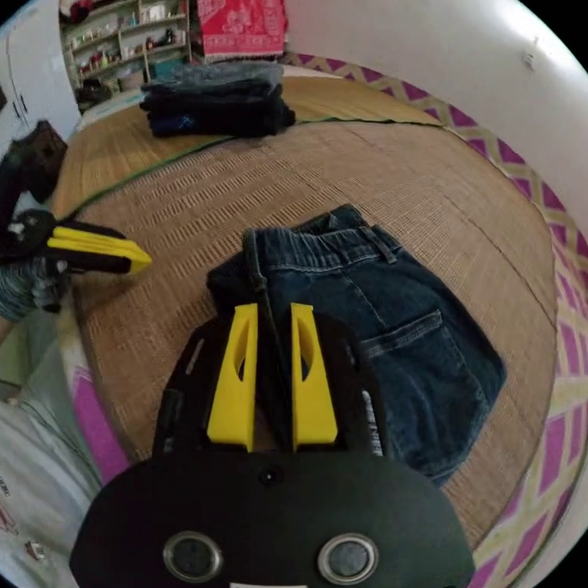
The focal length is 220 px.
The distance from the camera to pixel (297, 157) comes out to 437 mm.
Comparing how far pixel (126, 359) and pixel (189, 193) are from the camera, the farther is pixel (189, 193).
The camera sees pixel (341, 126) at a depth of 598 mm.
Of pixel (198, 236) and pixel (112, 310), the more distant from the viewpoint is pixel (198, 236).
Seen from the camera, pixel (110, 335) lies at a depth of 211 mm.
